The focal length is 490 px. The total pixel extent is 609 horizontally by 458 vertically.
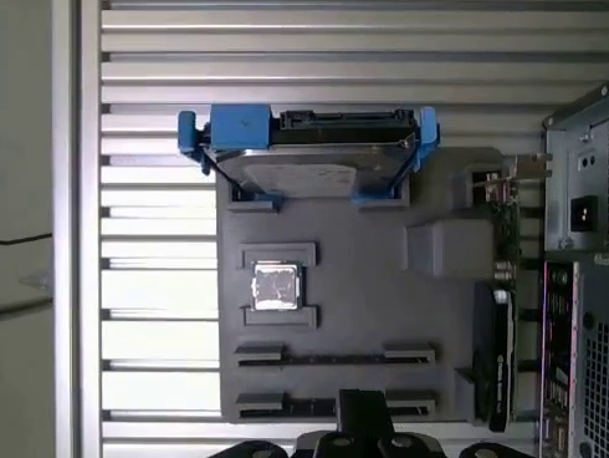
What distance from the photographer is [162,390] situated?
0.38 m

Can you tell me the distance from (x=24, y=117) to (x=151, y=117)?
103.0cm

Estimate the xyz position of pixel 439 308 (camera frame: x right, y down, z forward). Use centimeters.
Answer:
(10.2, 5.9, 36.3)

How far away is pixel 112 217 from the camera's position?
38.6cm

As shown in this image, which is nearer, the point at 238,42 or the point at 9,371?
the point at 238,42

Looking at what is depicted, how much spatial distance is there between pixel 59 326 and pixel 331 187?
0.24 m

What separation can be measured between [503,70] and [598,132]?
0.300ft

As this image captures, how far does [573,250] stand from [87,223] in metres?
0.36

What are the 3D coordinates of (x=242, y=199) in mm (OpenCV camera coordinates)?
(-43, -20, 347)

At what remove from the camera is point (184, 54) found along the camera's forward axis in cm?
38.8

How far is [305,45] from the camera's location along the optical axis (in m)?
0.38

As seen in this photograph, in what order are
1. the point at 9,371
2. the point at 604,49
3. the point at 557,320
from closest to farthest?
1. the point at 557,320
2. the point at 604,49
3. the point at 9,371

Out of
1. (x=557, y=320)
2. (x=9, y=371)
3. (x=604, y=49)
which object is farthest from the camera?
(x=9, y=371)

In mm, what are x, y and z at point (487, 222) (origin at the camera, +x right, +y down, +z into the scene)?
(87, -3, 230)

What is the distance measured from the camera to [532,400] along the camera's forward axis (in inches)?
14.42

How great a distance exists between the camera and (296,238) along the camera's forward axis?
370mm

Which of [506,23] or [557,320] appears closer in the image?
[557,320]

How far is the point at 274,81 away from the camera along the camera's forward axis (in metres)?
0.38

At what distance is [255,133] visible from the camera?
0.22 metres

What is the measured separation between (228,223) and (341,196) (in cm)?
8.8

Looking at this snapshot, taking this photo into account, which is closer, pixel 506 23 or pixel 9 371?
pixel 506 23

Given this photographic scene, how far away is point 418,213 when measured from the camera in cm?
36.8

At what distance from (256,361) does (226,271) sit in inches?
2.76
